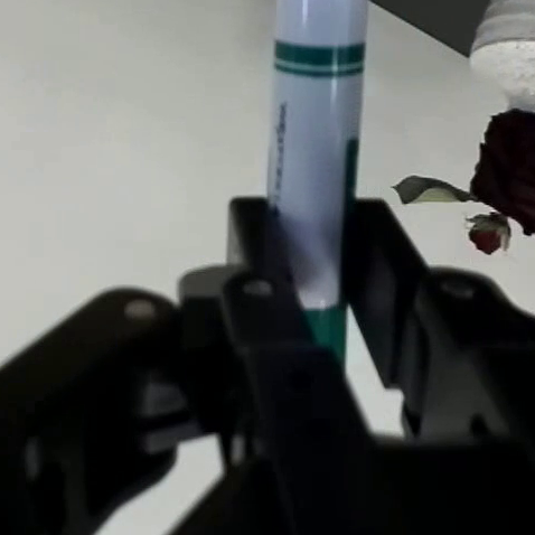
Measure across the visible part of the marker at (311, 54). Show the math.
True size ≈ 1.6 cm
Edges: (274, 52), (362, 59)
Size in pixels = √((362 − 274)² + (59 − 52)²) = 88 px
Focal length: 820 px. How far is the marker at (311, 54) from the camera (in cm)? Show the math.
Depth = focal length × true size ÷ size in pixels = 820 × 1.6 ÷ 88 = 14.9 cm
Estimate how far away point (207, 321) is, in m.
0.126
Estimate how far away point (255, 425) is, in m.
0.091
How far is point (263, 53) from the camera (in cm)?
63.2
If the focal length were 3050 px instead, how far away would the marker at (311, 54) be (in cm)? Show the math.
Depth = focal length × true size ÷ size in pixels = 3050 × 1.6 ÷ 88 = 55.5 cm
